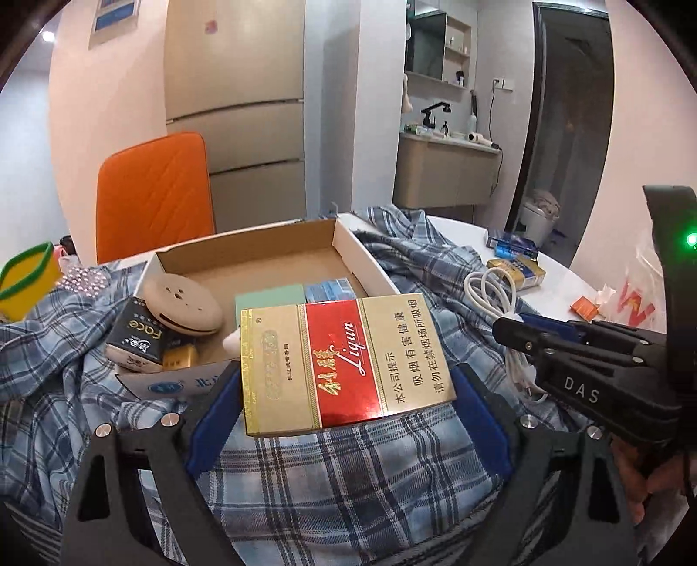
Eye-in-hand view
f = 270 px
- point (x=314, y=179) camera range (inches): 61
- point (x=238, y=265) or point (x=375, y=153) farther away: point (x=375, y=153)
- depth of point (x=423, y=169) (inches): 50
- point (x=302, y=240) rearward offset from point (x=504, y=376) (inches): 6
- Euclidean point (x=504, y=376)–point (x=462, y=342) (inches): 2
